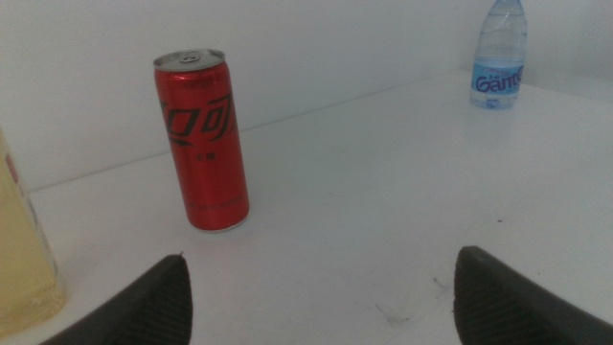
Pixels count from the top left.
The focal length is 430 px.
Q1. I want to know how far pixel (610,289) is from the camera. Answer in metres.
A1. 0.309 m.

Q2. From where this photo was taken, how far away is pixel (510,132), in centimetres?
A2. 55.0 cm.

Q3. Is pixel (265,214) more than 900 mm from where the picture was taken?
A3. No.

